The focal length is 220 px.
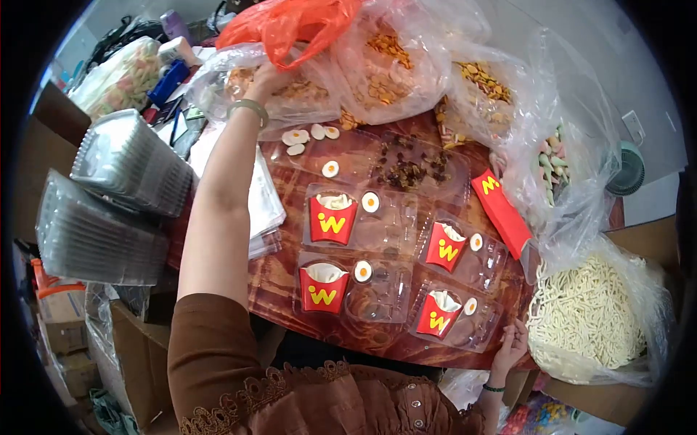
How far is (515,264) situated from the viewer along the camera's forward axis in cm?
41.0

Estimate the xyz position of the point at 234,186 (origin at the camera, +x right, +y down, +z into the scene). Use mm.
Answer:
(-142, -43, 235)

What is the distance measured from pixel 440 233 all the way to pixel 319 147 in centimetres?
28.4

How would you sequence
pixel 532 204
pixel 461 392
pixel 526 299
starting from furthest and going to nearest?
pixel 461 392 > pixel 526 299 > pixel 532 204

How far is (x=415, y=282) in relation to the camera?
0.390m

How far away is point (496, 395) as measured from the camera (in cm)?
28.5

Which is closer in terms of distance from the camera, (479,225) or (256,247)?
(256,247)

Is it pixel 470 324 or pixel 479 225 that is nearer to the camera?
pixel 470 324

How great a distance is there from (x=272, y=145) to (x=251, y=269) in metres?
0.248

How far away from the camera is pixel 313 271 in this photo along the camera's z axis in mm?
367

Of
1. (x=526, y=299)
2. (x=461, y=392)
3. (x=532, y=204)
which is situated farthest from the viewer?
(x=461, y=392)

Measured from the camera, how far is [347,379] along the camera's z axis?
0.187m

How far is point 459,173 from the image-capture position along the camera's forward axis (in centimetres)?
43.2

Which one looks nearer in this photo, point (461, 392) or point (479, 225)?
point (479, 225)

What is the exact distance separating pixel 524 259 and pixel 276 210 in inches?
21.84

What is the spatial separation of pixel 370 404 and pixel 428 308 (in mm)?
219

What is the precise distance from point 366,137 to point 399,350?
427 mm

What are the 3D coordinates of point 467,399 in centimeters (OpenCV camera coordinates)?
(43.4, 67.7, 56.1)

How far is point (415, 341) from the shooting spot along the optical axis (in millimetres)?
372

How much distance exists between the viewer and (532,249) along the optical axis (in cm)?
40.8

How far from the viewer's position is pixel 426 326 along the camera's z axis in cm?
35.6

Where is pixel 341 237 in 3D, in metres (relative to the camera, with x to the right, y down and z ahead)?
(-0.021, 0.026, 0.380)

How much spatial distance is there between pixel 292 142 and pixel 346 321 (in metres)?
0.354
